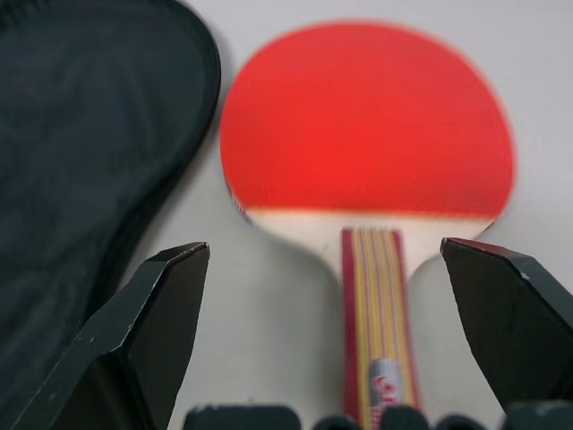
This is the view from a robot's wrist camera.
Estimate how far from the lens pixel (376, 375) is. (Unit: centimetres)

11.9cm.

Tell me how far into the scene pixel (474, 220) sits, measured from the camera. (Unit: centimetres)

15.6cm.

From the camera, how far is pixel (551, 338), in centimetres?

6.2cm.

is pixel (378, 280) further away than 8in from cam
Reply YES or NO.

NO.

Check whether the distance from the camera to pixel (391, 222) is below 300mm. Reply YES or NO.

YES.

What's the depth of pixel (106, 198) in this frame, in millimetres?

168mm.

